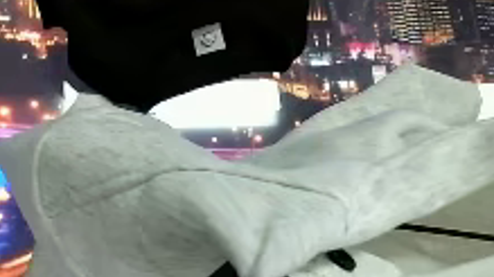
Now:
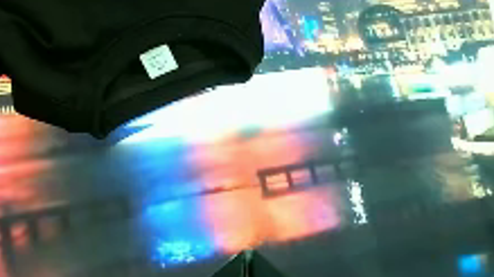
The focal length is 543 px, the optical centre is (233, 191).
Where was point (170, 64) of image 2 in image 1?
[218, 43]
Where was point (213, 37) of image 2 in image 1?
[264, 24]
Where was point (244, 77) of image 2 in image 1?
[284, 68]
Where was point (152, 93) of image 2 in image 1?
[199, 69]
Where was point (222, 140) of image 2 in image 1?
[262, 124]
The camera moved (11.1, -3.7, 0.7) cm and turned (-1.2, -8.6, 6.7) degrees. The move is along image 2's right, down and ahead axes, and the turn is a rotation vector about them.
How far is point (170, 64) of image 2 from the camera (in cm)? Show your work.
In image 1: (218, 43)
Lens distortion: small
Corrected for the turn = (218, 43) rotated by (1.2, 8.6, -6.7) degrees = (282, 28)
Disparity in x = 282 - 170 = 112 px
Pixels from centre = 282 - 233 = 49 px
Depth = (focal length * move right - pixels from centre * move ahead) / disparity = (543 * 11.1 - 49 * 0.7) / 112 = (6027.3 - 34.3) / 112 = 5993 / 112 = 53.5 cm
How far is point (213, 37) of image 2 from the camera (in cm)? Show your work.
In image 1: (264, 24)
Lens distortion: small
Corrected for the turn = (264, 24) rotated by (1.2, 8.6, -6.7) degrees = (326, 1)
Disparity in x = 326 - 213 = 113 px
Pixels from centre = 326 - 233 = 93 px
Depth = (focal length * move right - pixels from centre * move ahead) / disparity = (543 * 11.1 - 93 * 0.7) / 113 = (6027.3 - 65.1) / 113 = 5962.2 / 113 = 52.8 cm
